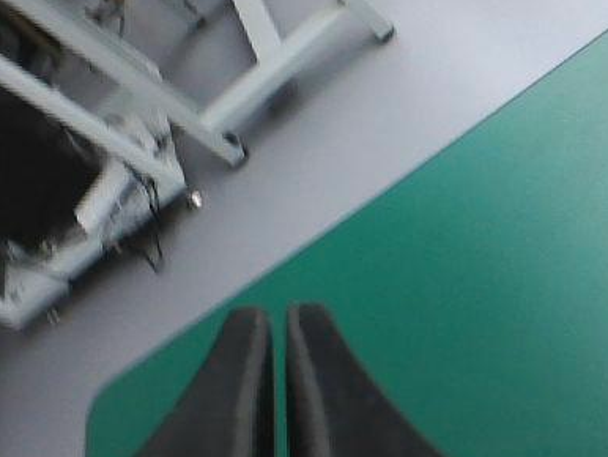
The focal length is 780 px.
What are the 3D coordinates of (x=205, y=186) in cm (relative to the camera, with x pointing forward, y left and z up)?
(258.9, 32.9, 13.9)

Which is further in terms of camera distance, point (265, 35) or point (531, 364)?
point (265, 35)

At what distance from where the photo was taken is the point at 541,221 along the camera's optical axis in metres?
0.51

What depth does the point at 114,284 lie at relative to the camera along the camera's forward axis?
8.676 feet

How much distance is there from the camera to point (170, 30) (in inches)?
138.75

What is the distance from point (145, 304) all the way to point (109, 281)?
0.923 feet

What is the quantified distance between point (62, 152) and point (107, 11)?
1912mm

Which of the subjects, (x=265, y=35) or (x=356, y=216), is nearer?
(x=356, y=216)

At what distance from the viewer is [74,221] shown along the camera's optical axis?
2654 mm

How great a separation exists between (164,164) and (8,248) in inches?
26.86

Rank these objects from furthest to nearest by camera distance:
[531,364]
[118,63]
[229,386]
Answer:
[118,63] > [531,364] > [229,386]

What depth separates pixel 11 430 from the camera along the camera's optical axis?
2.59m

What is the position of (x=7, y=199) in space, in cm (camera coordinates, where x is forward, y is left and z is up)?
(253.0, 97.6, 9.6)

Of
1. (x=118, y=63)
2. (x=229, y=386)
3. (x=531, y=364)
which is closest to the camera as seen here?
(x=229, y=386)

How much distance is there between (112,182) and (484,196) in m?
2.12

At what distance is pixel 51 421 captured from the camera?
246.2 cm

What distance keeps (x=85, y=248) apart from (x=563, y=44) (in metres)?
1.62

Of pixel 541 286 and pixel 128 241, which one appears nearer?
pixel 541 286

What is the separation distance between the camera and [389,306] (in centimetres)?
55.1

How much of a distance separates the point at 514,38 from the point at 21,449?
1.92 metres

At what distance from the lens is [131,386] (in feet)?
2.29

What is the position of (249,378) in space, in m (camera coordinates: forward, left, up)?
(0.095, 0.007, -0.018)

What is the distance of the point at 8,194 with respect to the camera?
252.3 cm
